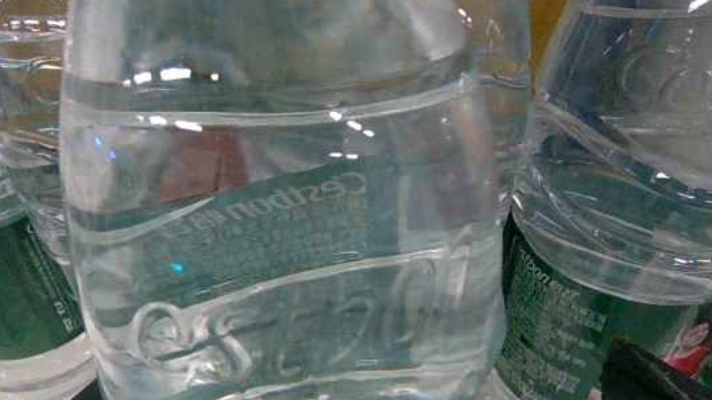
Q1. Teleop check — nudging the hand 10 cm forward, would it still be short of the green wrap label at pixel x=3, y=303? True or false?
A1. False

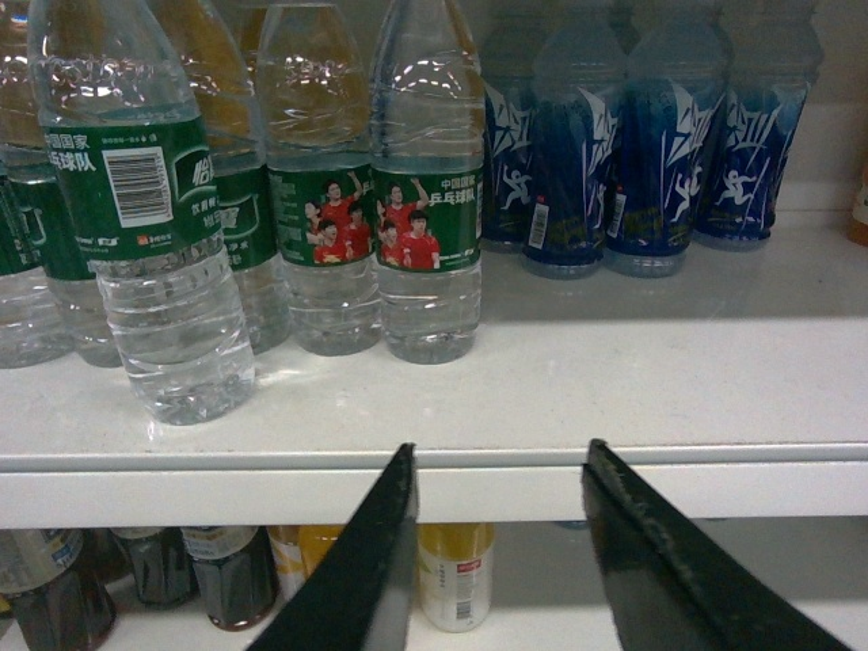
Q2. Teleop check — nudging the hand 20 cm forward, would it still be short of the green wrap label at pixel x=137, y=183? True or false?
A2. False

